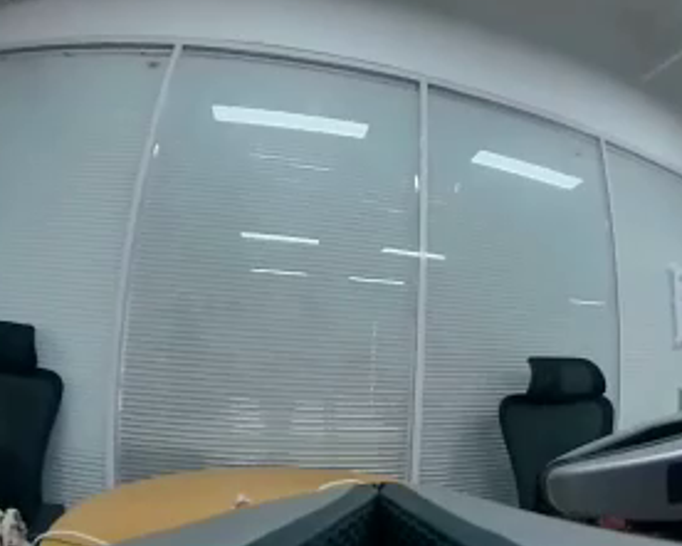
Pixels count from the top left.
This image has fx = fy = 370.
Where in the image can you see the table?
206,497

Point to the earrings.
Earrings not visible

